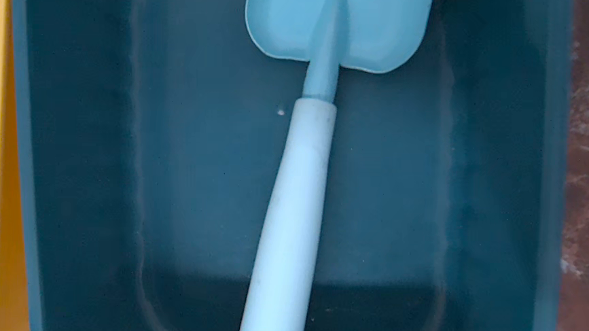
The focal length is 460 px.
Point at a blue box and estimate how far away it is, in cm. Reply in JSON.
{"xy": [92, 137], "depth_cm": 18.9}
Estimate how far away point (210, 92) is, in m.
0.207
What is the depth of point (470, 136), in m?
0.174
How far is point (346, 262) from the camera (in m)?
0.199
